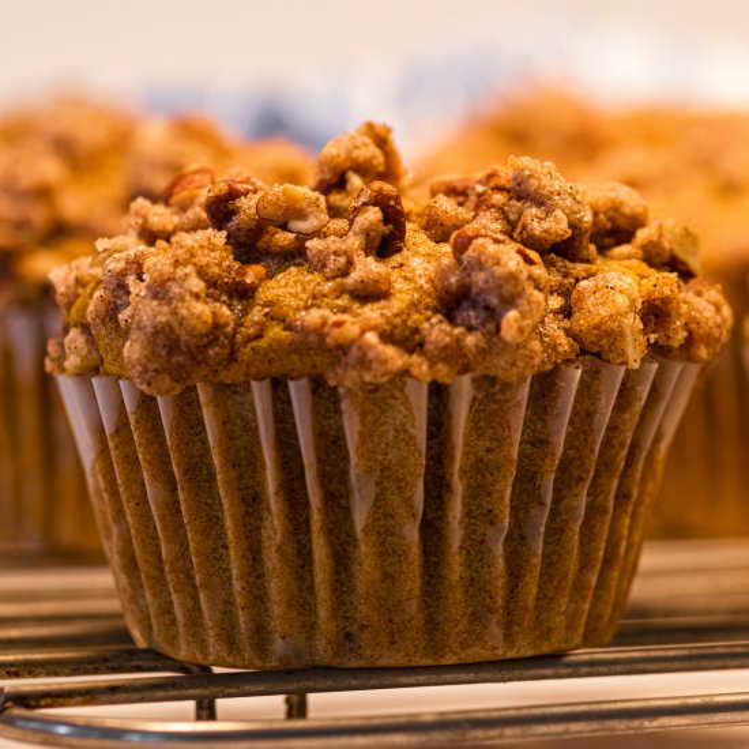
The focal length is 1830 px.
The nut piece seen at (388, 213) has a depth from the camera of nineteen centimetres.
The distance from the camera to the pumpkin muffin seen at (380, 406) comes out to nineteen centimetres.
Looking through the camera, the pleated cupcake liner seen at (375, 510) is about twenty centimetres away.
